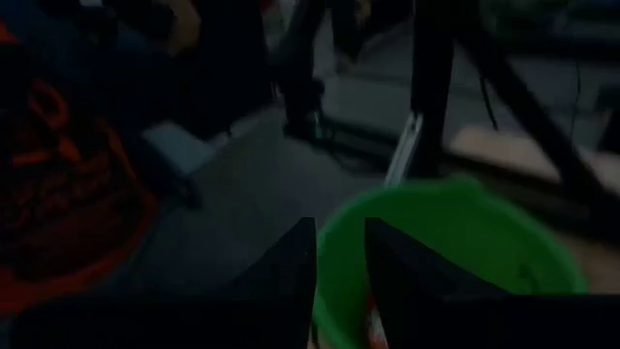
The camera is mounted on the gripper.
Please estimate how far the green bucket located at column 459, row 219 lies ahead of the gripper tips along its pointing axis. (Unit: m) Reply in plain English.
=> The forward offset of the green bucket located at column 459, row 219 from the gripper's fingertips along the approach axis is 0.133 meters.
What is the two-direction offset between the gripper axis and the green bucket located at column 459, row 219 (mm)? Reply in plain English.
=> The in-plane displacement from the gripper axis to the green bucket located at column 459, row 219 amounts to 110 millimeters right and 68 millimeters down.
